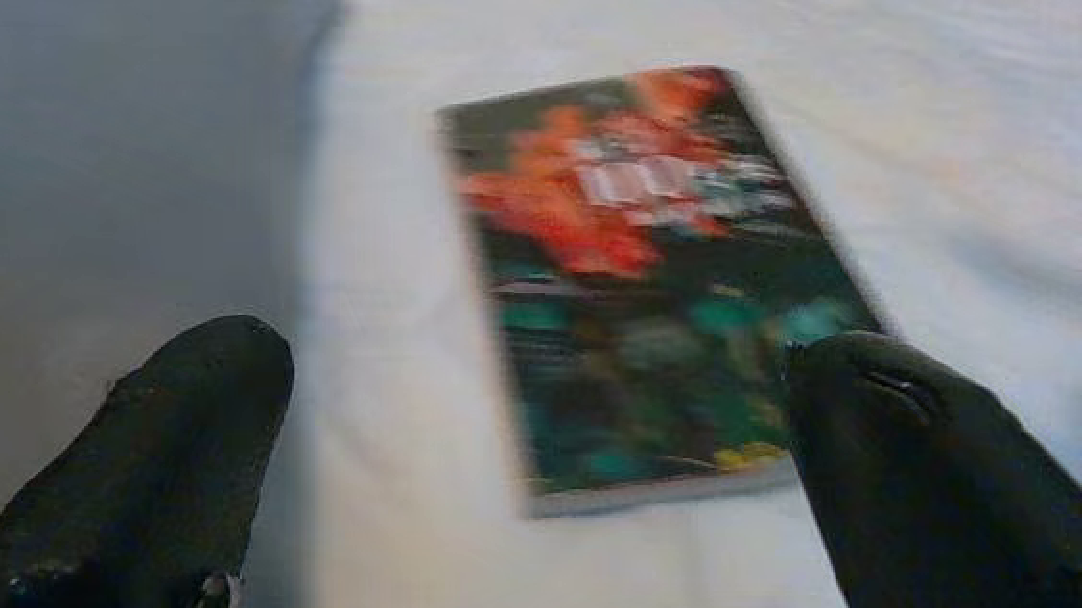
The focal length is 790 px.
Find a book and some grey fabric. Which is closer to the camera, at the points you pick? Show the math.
Book: pixel (657, 259), depth ≈ 31.2 cm
Grey fabric: pixel (91, 20), depth ≈ 20.5 cm
Compare the depths: 20.5 < 31.2
Closer to the camera: grey fabric
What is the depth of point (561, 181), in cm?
34.1
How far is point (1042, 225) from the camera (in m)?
0.341
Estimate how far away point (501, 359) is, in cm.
28.9
